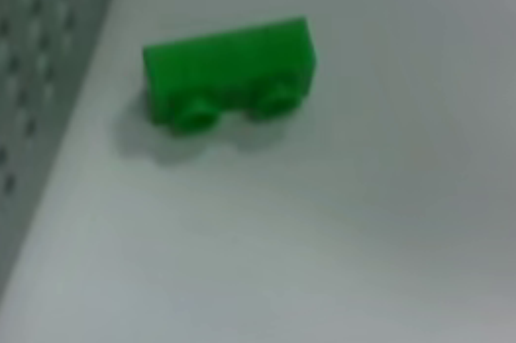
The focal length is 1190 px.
How much distance separates the camera from the green block?
22.0 cm
What would the green block measure tip to tip?
3.1 cm
